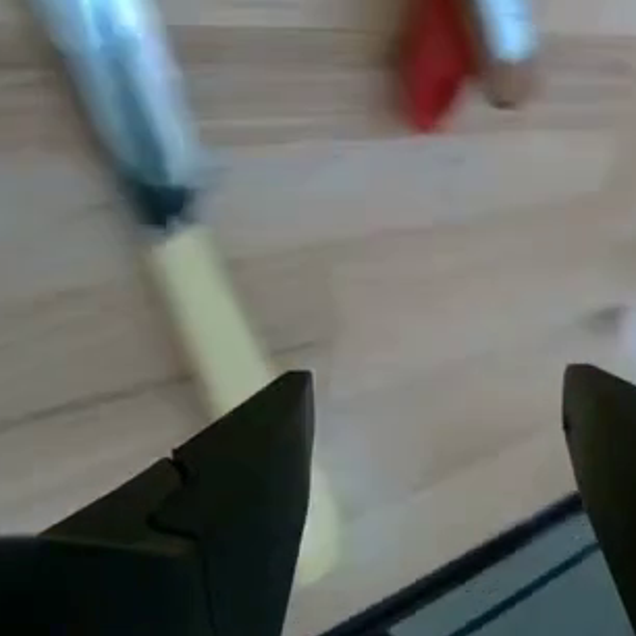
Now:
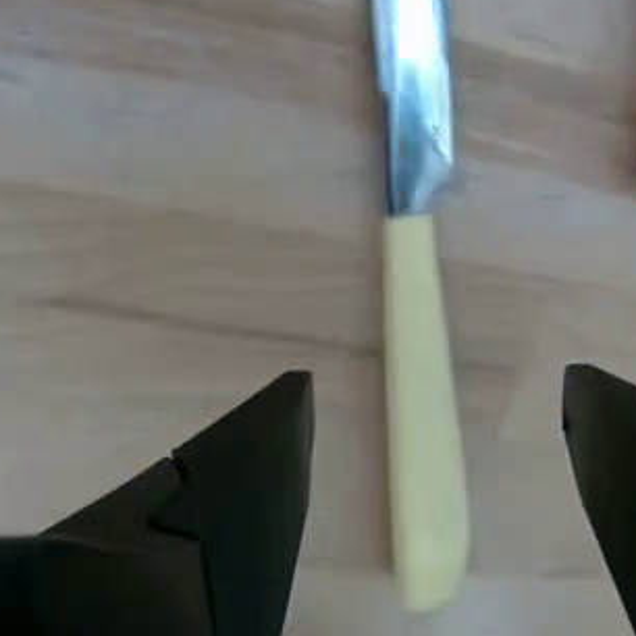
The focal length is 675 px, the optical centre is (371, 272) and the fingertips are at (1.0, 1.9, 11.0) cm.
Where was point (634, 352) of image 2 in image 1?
[428, 278]
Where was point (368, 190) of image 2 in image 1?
[122, 219]
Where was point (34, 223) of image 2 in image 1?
out of view
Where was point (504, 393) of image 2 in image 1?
[325, 362]
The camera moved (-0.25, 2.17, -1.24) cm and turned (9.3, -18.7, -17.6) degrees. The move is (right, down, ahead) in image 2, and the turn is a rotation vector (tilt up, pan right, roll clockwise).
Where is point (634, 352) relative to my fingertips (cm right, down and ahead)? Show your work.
Match in image 1: (428, 278)
Lens distortion: small
Corrected for the turn = (428, 278) rotated by (-9.3, 18.7, 17.6) degrees = (642, 448)
Parallax in y = 448 − 352 = 96 px
Pixels from centre = 448 − 272 = 176 px
Depth = (focal length × move down − pixels from centre × move ahead) ÷ parallax = (675 × 2.17 − 176 × (-1.24)) ÷ 96 = (1464.75 − (-218.24)) ÷ 96 = 1682.99 ÷ 96 = 17.5 cm
Right of the camera = (x − centre x) × depth ÷ focal length = (634 − 371) × 17.5 ÷ 675 = 6.8 cm
Down from the camera = (y − centre y) × depth ÷ focal length = (352 − 272) × 17.5 ÷ 675 = 2.1 cm
Offset = (right, down, depth) − fingertips = (6.8, 2.1, 17.5) − (1.0, 1.9, 11.0) = (5.8, 0.2, 6.5) cm
Would the fingertips close on that exact spot? no
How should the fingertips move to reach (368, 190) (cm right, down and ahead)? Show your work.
Match in image 1: (122, 219)
Lens distortion: small
Corrected for the turn = (122, 219) rotated by (-9.3, 18.7, 17.6) degrees = (360, 292)
Parallax in y = 292 − 190 = 102 px
Pixels from centre = 292 − 272 = 20 px
Depth = (focal length × move down − pixels from centre × move ahead) ÷ parallax = (675 × 2.17 − 20 × (-1.24)) ÷ 102 = (1464.75 − (-24.8)) ÷ 102 = 1489.55 ÷ 102 = 14.6 cm
Right of the camera = (x − centre x) × depth ÷ focal length = (368 − 371) × 14.6 ÷ 675 = -0.1 cm
Down from the camera = (y − centre y) × depth ÷ focal length = (190 − 272) × 14.6 ÷ 675 = -1.8 cm
Offset = (right, down, depth) − fingertips = (-0.1, -1.8, 14.6) − (1.0, 1.9, 11.0) = (-1.1, -3.7, 3.6) cm
Would the fingertips close on that exact spot? no
